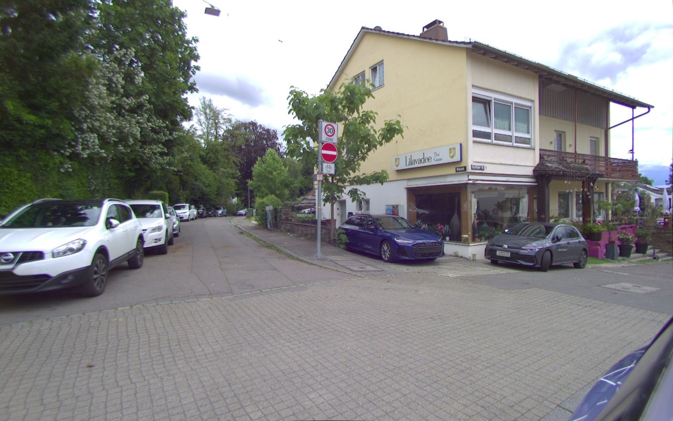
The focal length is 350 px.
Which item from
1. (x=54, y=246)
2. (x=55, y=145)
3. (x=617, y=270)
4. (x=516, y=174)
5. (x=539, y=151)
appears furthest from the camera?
(x=539, y=151)

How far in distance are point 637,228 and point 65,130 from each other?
25.5 metres

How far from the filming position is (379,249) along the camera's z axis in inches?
440

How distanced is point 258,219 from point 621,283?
19648 millimetres

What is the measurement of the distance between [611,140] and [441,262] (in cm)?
1398

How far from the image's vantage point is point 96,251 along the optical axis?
610cm

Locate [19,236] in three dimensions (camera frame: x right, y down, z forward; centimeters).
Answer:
(-459, 43, 511)

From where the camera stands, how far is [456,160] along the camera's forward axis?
40.7 ft

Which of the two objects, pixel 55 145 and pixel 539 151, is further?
pixel 539 151

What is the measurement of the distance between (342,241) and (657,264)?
41.7 ft

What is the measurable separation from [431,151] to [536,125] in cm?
479

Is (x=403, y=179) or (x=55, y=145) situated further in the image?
(x=403, y=179)

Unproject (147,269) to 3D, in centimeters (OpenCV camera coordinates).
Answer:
(-422, 139, 796)

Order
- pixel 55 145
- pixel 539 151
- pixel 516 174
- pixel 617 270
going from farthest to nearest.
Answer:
pixel 539 151, pixel 516 174, pixel 617 270, pixel 55 145

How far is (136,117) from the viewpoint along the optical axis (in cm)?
1194

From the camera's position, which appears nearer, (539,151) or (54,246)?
(54,246)

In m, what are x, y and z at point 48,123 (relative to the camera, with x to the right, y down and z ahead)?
(-6.85, -1.93, 8.42)

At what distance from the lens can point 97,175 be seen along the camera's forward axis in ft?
36.6

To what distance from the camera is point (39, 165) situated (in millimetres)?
8635

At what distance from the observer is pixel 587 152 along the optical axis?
19328mm

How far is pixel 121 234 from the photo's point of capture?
22.7ft

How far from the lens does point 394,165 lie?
592 inches

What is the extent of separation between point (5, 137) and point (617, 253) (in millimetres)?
21826
